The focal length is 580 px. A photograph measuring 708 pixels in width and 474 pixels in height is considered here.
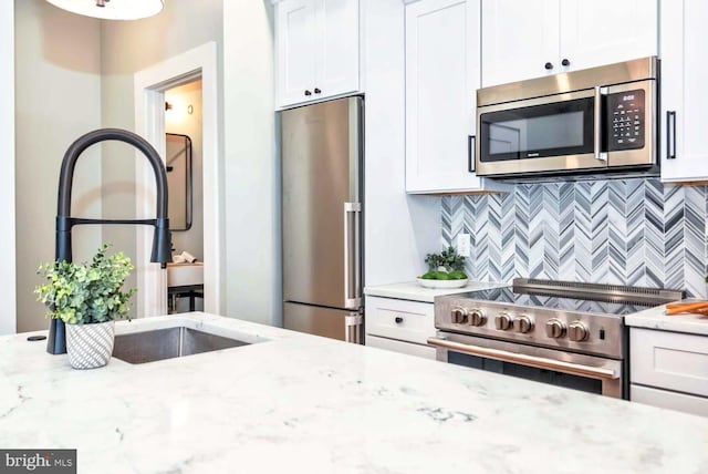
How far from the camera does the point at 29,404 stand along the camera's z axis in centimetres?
105

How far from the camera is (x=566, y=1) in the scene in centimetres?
244

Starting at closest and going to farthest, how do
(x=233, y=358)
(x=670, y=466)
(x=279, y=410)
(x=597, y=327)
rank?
(x=670, y=466) → (x=279, y=410) → (x=233, y=358) → (x=597, y=327)

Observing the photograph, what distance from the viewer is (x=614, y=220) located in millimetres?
2711

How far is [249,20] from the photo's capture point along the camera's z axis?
3.23 m

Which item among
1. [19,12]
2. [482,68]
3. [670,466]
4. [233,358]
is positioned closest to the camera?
[670,466]

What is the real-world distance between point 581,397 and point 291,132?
2478 millimetres

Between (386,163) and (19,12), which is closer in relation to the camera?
(386,163)

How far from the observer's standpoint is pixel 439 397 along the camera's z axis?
3.52 ft

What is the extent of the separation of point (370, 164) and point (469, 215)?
69 cm

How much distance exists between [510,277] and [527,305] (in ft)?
2.51

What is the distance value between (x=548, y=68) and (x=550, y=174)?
456 mm

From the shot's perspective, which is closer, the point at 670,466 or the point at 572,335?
the point at 670,466

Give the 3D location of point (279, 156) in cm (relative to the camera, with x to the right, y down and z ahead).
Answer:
(-43, -46, 336)

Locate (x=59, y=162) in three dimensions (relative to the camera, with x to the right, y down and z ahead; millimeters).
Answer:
(-1977, -501, 3898)

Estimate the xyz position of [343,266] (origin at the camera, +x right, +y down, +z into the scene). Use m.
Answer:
(-0.05, 0.15, 2.97)

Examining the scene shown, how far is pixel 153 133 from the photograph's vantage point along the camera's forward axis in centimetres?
377

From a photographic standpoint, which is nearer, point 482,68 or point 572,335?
point 572,335

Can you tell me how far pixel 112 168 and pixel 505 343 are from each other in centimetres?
298

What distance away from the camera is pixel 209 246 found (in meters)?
3.15

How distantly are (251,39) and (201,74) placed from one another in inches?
13.7

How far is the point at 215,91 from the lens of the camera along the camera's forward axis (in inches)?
124

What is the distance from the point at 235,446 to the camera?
0.84 m
